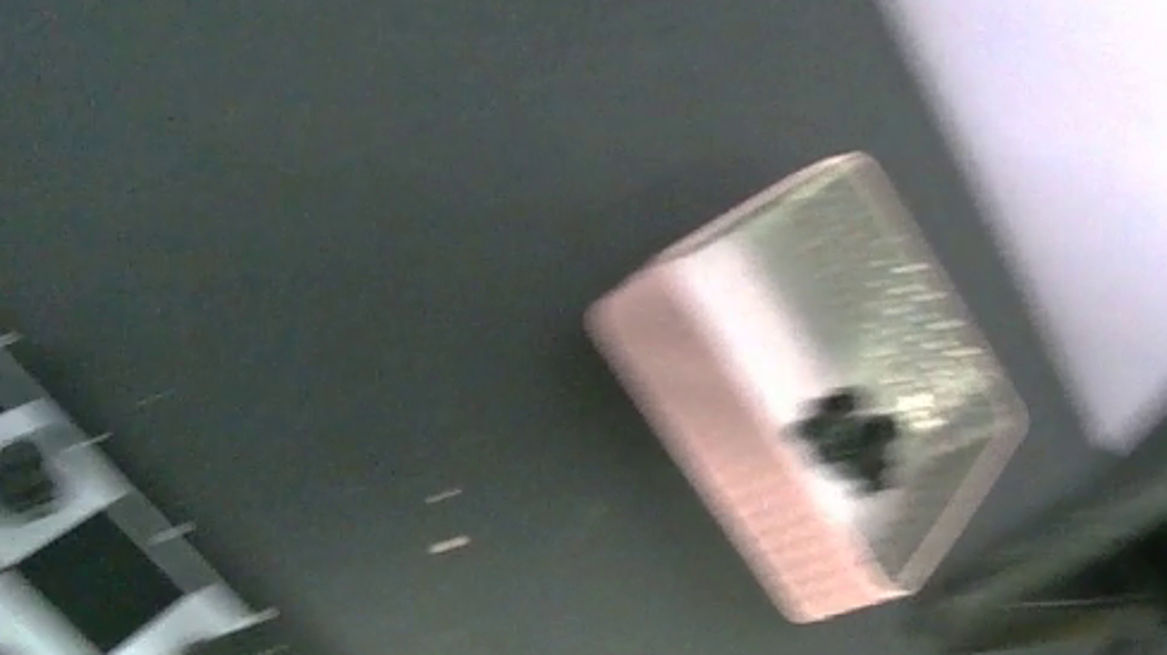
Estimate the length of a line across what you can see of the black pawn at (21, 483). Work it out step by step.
True size ≈ 1.8 cm
Edges: (4, 448), (37, 514)
Apparent size = √((37 − 4)² + (514 − 448)²) = 74 px
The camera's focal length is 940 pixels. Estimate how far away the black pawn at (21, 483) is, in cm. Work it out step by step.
Distance from the camera = focal length × true size / apparent size = 940 × 1.8 / 74 = 22.9 cm
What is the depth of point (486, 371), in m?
0.35
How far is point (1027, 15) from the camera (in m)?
0.66
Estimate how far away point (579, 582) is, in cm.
34.9
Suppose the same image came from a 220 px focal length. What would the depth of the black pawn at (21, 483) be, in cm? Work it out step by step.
Distance from the camera = focal length × true size / apparent size = 220 × 1.8 / 74 = 5.4 cm
